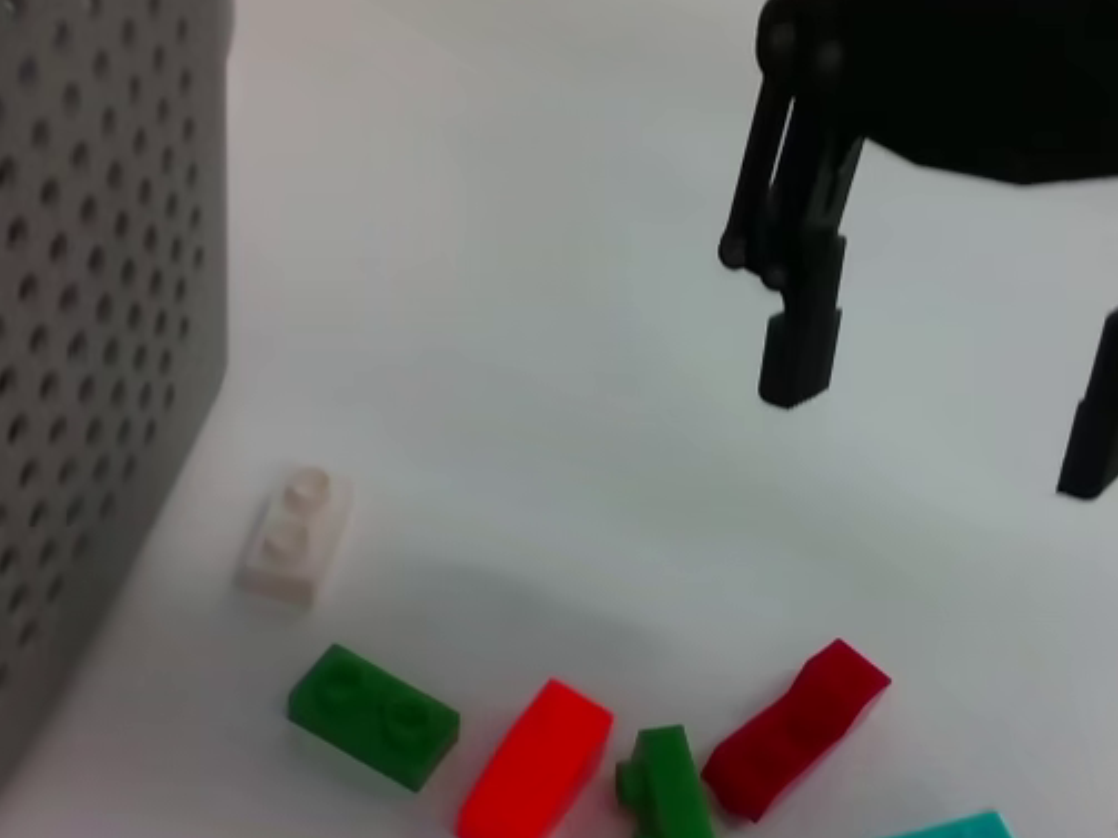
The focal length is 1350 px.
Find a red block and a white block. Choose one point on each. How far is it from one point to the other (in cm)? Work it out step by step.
Red block: pixel (781, 743), depth ≈ 27.8 cm
White block: pixel (296, 536), depth ≈ 29.2 cm
Gap across the image ≈ 11.1 cm
Depth gap = 29.2 - 27.8 = 1.4 cm
Distance = √(gap across the image² + depth gap²) = √(11.1² + 1.4²) = 11.2 cm
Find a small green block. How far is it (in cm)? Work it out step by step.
Pixel: (401, 732)
Edges: (305, 678), (442, 755)
Apparent size = √((442 - 305)² + (755 - 678)²) = 157 px
Physical size ≈ 3.2 cm
Depth = focal length × physical size / apparent size = 1350 × 3.2 / 157 = 27.5 cm
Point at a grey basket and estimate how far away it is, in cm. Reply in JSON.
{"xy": [74, 70], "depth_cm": 19.7}
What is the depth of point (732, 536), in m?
0.327
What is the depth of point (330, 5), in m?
0.446
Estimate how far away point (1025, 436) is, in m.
0.368
